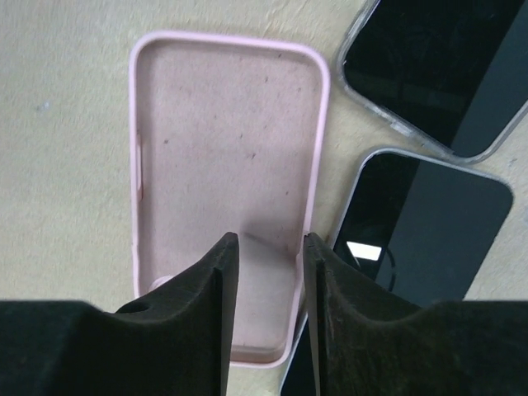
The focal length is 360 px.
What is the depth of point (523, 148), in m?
0.151
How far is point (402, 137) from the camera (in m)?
0.149
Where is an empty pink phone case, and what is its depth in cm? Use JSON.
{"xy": [223, 157], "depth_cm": 15.4}
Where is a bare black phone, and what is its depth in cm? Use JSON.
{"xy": [430, 223], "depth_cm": 15.6}
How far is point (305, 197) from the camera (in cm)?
16.0
